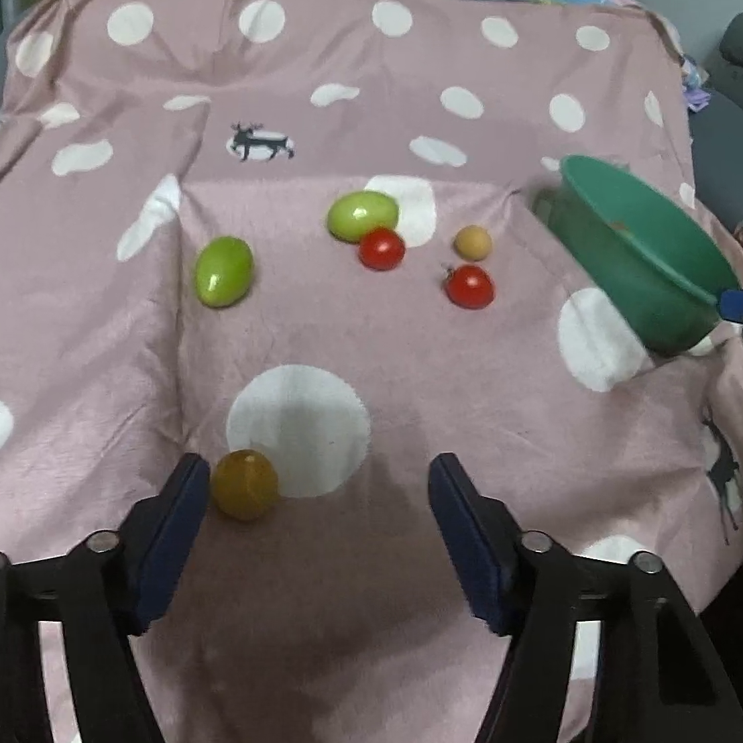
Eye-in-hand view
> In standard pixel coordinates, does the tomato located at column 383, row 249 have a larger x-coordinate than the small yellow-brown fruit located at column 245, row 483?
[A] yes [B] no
A
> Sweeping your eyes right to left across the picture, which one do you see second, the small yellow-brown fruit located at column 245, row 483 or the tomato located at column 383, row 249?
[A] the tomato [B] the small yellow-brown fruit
B
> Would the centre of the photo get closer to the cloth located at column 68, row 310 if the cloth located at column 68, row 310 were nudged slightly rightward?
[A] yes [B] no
A
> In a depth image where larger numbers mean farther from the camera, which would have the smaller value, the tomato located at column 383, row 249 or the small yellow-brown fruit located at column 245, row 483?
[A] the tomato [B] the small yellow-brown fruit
B
